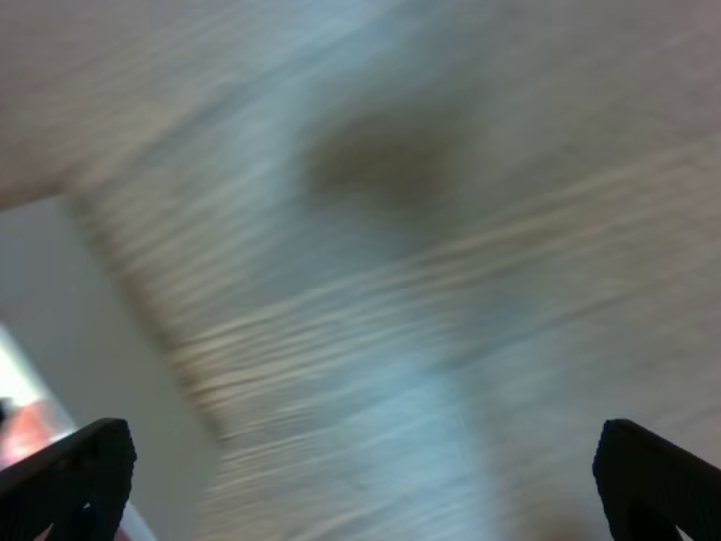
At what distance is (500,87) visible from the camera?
0.815 feet

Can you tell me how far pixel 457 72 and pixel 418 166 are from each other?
50 mm

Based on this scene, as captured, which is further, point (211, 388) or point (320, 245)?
point (211, 388)

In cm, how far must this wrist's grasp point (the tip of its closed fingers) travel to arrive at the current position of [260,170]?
19.8

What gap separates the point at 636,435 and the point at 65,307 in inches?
9.65

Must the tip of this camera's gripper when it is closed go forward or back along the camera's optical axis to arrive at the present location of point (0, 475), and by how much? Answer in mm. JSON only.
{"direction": "back", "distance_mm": 26}

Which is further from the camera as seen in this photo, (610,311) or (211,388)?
(211,388)

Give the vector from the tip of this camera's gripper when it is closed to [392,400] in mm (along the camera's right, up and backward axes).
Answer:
(22, -48, -217)

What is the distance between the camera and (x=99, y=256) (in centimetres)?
27.7

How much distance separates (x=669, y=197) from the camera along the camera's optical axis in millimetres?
266

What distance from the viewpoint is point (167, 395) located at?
28.8cm

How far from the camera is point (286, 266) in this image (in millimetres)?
282

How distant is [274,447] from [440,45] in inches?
10.38

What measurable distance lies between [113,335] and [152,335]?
34 millimetres

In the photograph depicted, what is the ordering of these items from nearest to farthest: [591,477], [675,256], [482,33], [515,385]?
[482,33], [675,256], [515,385], [591,477]

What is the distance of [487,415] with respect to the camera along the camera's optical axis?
0.314m

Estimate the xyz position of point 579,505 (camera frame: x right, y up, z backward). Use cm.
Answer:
(15.2, -16.3, -33.8)

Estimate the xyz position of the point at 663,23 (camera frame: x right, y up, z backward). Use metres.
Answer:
(0.148, 0.121, -0.237)

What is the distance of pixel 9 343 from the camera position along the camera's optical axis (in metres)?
0.198

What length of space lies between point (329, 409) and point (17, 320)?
18.1 cm

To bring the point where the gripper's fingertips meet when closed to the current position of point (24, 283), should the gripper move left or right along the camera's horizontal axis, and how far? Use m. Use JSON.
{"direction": "left", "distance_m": 0.151}

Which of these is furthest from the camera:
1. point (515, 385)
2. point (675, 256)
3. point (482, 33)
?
point (515, 385)

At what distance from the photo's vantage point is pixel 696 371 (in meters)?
0.301

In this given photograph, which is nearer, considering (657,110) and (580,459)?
(657,110)

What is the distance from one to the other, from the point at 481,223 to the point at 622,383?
14.1 centimetres

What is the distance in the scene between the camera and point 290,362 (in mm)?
304

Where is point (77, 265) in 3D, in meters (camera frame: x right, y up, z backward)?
(-0.150, 0.003, -0.255)
